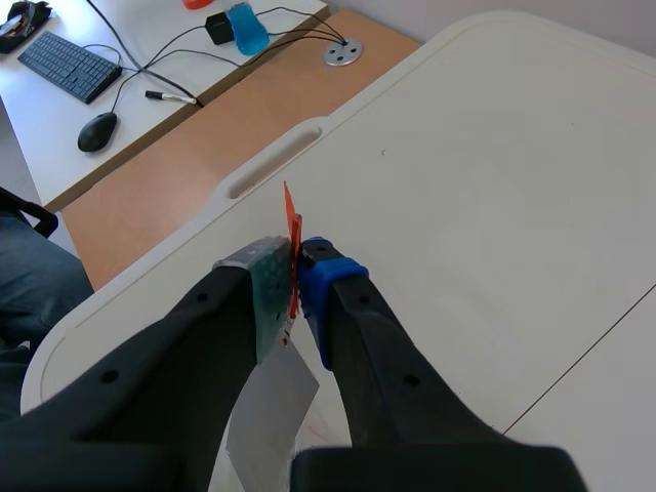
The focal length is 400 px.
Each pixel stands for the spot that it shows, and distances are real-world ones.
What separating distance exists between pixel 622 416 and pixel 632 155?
6.92 inches

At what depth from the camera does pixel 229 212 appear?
337 millimetres

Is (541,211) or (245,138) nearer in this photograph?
(541,211)

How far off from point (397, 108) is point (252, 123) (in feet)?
1.449

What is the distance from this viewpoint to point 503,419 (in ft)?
0.717

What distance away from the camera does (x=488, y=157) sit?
30.4 cm

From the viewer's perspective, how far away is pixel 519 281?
253mm

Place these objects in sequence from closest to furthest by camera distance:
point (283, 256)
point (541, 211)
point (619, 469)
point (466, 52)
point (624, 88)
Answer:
1. point (283, 256)
2. point (619, 469)
3. point (541, 211)
4. point (624, 88)
5. point (466, 52)

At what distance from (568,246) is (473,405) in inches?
4.68

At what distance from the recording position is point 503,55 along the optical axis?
0.350 metres

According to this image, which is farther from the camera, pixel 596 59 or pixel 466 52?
pixel 466 52

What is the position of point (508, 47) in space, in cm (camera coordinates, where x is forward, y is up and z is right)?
(35.3, 17.4, 15.6)

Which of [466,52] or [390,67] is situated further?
[390,67]

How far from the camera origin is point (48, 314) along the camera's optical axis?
3.123 feet

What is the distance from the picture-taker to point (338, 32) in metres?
0.795

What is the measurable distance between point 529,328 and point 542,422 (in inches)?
2.06

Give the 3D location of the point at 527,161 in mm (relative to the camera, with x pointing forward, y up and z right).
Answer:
(294, 61, 143)

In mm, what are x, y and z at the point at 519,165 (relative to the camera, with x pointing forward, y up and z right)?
(294, 57, 136)

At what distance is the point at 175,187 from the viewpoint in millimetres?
696

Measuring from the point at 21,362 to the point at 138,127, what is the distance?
0.609 meters

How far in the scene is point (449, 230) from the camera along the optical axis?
0.927 ft

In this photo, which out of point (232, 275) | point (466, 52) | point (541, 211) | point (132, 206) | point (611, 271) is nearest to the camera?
point (232, 275)

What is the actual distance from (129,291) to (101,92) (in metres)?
0.764
